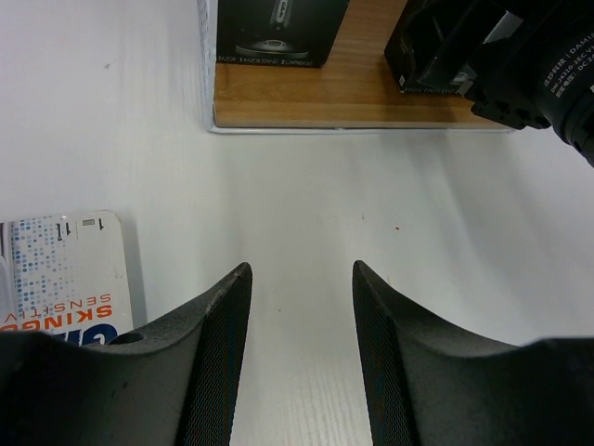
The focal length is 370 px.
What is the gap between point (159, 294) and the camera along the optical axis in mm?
225

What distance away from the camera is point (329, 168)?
0.294m

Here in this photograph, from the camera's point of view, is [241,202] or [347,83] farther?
[347,83]

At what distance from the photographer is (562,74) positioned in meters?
0.173

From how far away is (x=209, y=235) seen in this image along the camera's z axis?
24.8cm

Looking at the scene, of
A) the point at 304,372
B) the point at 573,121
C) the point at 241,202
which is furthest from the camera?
the point at 241,202

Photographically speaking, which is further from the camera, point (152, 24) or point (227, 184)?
point (152, 24)

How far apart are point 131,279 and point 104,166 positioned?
8.3cm

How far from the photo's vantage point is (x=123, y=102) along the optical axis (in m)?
0.271

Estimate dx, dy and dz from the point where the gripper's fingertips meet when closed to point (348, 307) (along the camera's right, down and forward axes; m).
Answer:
(0.034, 0.039, 0.103)

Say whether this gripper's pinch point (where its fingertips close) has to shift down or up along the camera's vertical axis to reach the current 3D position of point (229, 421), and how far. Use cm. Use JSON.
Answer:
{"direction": "down", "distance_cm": 3.9}

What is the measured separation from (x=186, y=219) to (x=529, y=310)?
274mm

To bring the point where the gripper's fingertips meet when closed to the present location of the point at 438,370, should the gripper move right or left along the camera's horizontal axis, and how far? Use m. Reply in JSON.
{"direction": "right", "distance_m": 0.021}

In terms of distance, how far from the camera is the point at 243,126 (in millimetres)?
281

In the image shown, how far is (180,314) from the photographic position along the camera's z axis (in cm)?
9.2

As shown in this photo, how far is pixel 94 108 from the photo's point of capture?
0.864ft

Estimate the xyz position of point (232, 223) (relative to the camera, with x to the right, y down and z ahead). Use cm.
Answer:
(-4.9, -0.1, 25.5)

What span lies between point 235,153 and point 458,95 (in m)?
0.224

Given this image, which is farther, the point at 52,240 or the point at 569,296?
the point at 569,296

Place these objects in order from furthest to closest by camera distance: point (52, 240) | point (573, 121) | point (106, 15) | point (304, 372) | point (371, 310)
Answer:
point (106, 15) → point (304, 372) → point (52, 240) → point (573, 121) → point (371, 310)

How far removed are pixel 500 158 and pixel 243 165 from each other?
24.8 centimetres

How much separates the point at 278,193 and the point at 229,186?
0.037 meters

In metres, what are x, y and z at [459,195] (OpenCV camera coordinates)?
(0.138, -0.025, 0.317)

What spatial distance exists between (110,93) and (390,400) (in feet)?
0.942

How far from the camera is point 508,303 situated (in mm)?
285

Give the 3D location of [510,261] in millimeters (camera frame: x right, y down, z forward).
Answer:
(174, 31, 302)

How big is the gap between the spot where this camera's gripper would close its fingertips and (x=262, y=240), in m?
0.110
